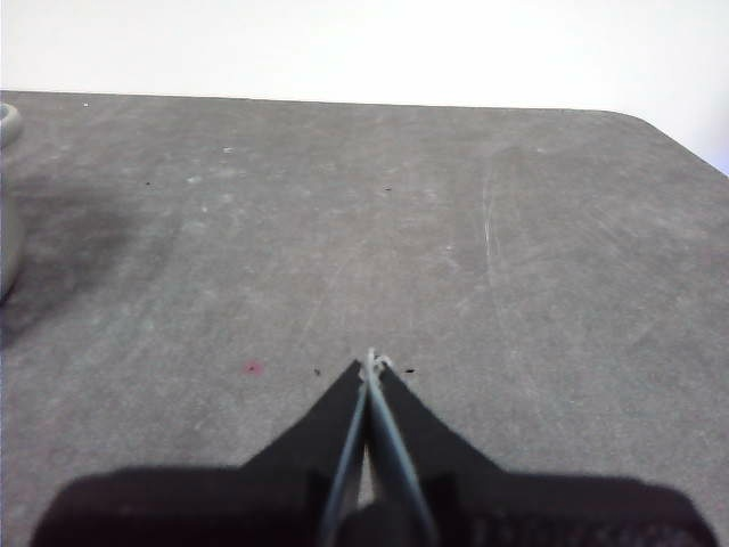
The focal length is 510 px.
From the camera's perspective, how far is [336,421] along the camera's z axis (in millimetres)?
94

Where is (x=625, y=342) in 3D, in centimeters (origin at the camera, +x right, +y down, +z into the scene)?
(16.0, 4.5, 32.6)

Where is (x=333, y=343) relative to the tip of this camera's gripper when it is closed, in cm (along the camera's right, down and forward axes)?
(-2.5, 1.8, 17.9)

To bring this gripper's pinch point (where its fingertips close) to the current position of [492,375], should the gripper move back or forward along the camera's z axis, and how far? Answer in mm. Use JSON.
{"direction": "forward", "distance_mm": 163}

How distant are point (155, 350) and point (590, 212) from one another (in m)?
0.386

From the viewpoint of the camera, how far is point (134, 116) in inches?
25.14

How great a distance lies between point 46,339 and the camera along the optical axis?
0.993 ft

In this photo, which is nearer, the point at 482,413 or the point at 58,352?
the point at 482,413

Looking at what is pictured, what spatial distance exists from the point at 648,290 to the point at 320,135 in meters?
0.402

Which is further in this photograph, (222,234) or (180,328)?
(222,234)

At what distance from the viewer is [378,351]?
0.309 meters

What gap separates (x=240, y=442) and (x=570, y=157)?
0.497m

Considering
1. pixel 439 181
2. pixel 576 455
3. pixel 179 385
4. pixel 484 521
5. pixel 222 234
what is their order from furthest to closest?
pixel 439 181
pixel 222 234
pixel 179 385
pixel 576 455
pixel 484 521

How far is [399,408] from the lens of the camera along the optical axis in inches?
3.96

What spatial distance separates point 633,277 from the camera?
0.388 meters

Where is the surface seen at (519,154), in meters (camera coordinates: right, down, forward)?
(0.169, -0.136, 0.596)

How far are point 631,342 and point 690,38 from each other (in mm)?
570

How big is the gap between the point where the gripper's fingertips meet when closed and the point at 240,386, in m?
0.168

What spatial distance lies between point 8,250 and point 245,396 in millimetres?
171

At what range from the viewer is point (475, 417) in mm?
271

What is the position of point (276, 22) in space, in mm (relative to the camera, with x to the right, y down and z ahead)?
(-125, -322, 665)

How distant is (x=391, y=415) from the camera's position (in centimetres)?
9.7

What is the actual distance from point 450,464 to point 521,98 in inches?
28.84

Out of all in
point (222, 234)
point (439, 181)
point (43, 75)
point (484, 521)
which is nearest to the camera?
point (484, 521)

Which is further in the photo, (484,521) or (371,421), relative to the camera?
(371,421)

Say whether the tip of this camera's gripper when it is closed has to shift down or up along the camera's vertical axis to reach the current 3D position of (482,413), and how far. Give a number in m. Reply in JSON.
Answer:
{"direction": "down", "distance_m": 0.049}

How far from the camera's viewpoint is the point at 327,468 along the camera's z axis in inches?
3.04
